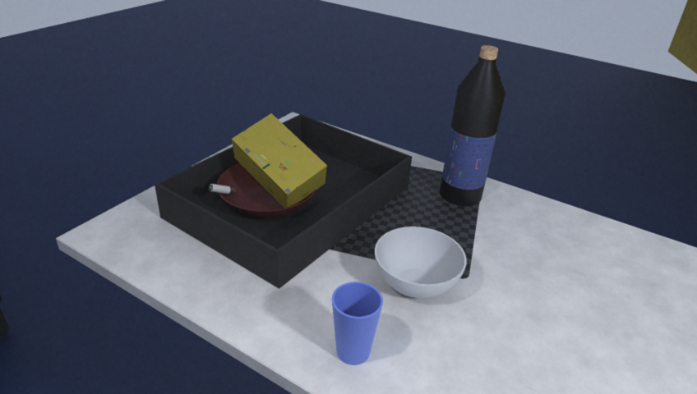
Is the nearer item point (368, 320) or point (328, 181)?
point (368, 320)

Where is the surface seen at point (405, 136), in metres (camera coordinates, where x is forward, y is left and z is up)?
(3.389, -0.362, 0.383)

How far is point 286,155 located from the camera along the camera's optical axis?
97.9 cm

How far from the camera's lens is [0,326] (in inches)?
74.30

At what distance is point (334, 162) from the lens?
1.197m

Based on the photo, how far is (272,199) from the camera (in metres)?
1.058

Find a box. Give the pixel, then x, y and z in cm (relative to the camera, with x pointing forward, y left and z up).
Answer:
(279, 161), at (97.1, 12.5, 6.5)

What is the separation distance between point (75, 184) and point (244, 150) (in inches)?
84.82

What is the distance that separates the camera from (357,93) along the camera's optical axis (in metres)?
3.939

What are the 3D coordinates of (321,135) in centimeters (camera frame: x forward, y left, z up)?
(121.2, 6.1, 14.1)

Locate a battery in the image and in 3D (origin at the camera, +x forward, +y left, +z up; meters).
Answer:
(222, 189), at (0.985, 0.233, 0.014)

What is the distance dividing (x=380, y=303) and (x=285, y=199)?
0.330 meters

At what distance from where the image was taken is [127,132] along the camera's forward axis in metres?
3.250

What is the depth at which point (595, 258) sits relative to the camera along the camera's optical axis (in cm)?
96.4

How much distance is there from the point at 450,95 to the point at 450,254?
326.4 cm

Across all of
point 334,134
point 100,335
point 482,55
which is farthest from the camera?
point 100,335

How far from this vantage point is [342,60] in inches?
177.69

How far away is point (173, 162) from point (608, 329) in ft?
8.491

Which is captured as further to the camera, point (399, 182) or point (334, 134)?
point (334, 134)
